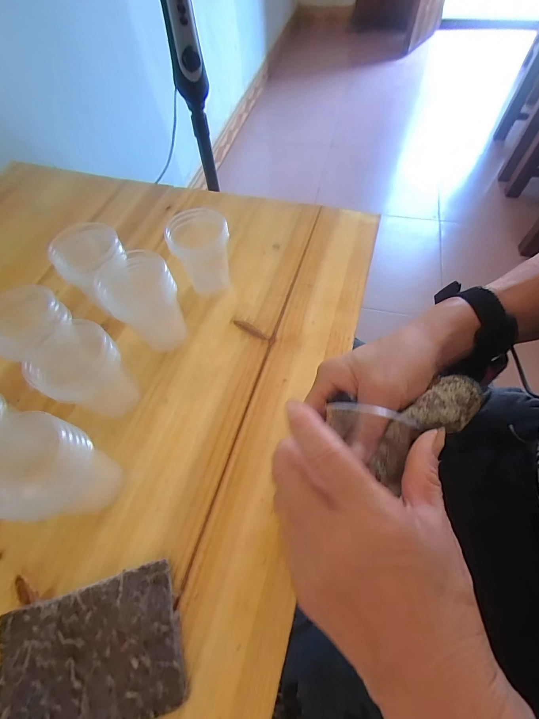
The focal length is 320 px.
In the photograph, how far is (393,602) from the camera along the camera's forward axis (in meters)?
0.142

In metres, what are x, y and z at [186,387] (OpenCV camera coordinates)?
(-0.085, 0.029, 0.325)

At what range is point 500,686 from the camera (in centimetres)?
13.5

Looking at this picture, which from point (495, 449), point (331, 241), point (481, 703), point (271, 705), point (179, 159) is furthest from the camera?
point (179, 159)

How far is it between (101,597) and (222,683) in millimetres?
103

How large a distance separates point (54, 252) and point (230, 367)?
0.196 metres

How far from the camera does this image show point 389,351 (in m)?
0.231

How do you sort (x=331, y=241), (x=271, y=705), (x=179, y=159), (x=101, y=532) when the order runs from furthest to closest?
(x=179, y=159) > (x=331, y=241) > (x=101, y=532) > (x=271, y=705)

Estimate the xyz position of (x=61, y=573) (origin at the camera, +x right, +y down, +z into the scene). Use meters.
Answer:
(-0.166, 0.171, 0.253)

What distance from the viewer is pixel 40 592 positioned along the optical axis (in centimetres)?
24.7

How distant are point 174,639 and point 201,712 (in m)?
0.045

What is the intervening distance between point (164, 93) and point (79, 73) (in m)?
0.187

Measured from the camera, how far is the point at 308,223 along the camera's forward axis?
43.8cm

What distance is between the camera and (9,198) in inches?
19.60

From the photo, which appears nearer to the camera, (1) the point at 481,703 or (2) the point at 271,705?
(1) the point at 481,703

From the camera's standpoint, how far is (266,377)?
324 millimetres

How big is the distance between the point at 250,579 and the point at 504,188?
6.002ft

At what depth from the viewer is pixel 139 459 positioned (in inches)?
11.53

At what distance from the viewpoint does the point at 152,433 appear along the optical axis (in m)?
0.305

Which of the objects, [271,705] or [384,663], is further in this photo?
[271,705]

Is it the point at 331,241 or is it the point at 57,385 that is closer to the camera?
the point at 57,385

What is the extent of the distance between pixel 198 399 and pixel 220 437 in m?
0.047

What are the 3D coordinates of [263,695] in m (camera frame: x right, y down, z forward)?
(-0.004, 0.223, 0.211)
